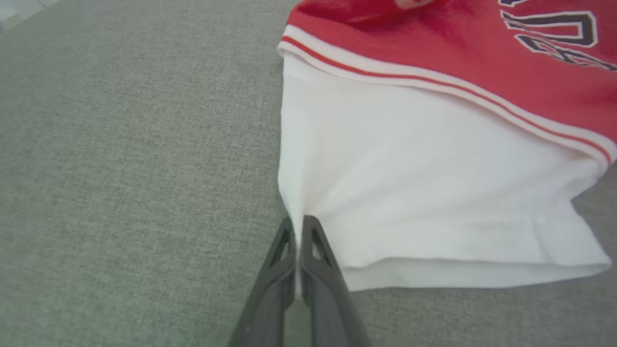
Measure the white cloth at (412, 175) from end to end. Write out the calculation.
Physical size: about 13.2 cm
Edges: (279, 170), (593, 183)
Size in the image = sqrt((593 - 279)^2 + (183 - 170)^2) = 314 px
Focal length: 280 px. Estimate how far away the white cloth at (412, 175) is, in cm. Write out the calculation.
Depth = focal length * physical size / size in the image = 280 * 13.2 / 314 = 11.8 cm
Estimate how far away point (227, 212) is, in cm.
11.0
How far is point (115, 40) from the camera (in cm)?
16.5
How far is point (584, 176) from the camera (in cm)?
11.0
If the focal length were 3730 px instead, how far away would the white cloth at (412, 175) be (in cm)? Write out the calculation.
Depth = focal length * physical size / size in the image = 3730 * 13.2 / 314 = 156.8 cm
